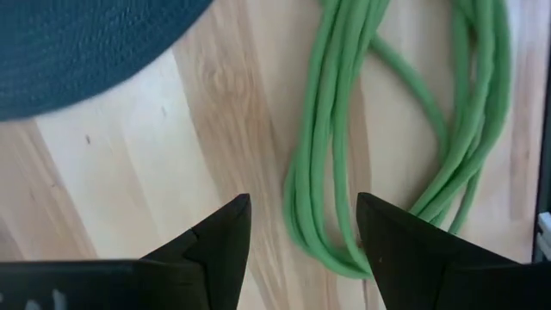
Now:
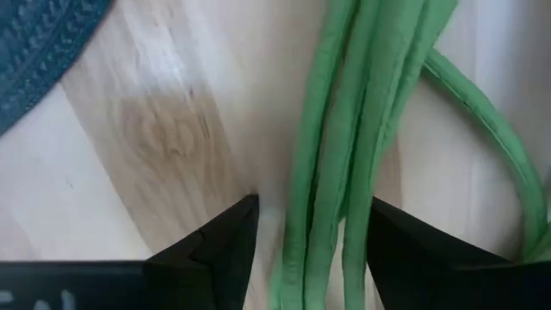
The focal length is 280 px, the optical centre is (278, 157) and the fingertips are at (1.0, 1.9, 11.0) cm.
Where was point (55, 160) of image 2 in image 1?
[158, 95]
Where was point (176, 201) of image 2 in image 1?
[229, 128]
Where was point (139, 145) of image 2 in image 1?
[211, 87]
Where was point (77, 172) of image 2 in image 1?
[170, 104]
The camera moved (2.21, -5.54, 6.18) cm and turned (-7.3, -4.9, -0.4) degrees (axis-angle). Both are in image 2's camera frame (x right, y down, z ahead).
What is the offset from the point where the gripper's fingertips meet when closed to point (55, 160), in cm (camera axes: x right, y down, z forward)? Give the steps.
In image 1: (158, 95)
Lens distortion: small
With the camera's turn undone = (158, 95) rotated by (7.3, 4.9, 0.4) degrees = (182, 58)
Parallax in x = 182 - 55 = 127 px
Pixels from centre = 182 - 278 = -96 px
Depth = (focal length · move right - pixels from centre · move ahead) / parallax = (280 · 2.21 - (-96) · 6.18) / 127 = (618.8 - (-593.28)) / 127 = 1212.08 / 127 = 9.5 cm
Right of the camera = (x - centre x) · depth / focal length = (55 - 278) · 9.5 / 280 = -7.6 cm
Down from the camera = (y - centre y) · depth / focal length = (160 - 157) · 9.5 / 280 = 0.1 cm
Offset = (right, down, depth) - fingertips = (-7.6, 0.1, 9.5) - (1.0, 1.9, 11.0) = (-8.6, -1.8, -1.5) cm
Between the fingers? no
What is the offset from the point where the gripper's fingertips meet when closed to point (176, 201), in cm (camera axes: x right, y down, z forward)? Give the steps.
In image 1: (229, 128)
Lens distortion: small
With the camera's turn undone = (229, 128) rotated by (7.3, 4.9, 0.4) degrees = (253, 92)
Parallax in y = 92 - 201 = -109 px
Pixels from centre = 92 - 157 = -65 px
Depth = (focal length · move down - pixels from centre · move ahead) / parallax = (280 · (-5.54) - (-65) · 6.18) / (-109) = (-1551.2 - (-401.7)) / (-109) = -1149.5 / (-109) = 10.5 cm
Right of the camera = (x - centre x) · depth / focal length = (176 - 278) · 10.5 / 280 = -3.8 cm
Down from the camera = (y - centre y) · depth / focal length = (201 - 157) · 10.5 / 280 = 1.6 cm
Offset = (right, down, depth) - fingertips = (-3.8, 1.6, 10.5) - (1.0, 1.9, 11.0) = (-4.8, -0.3, -0.5) cm
Between the fingers? maybe
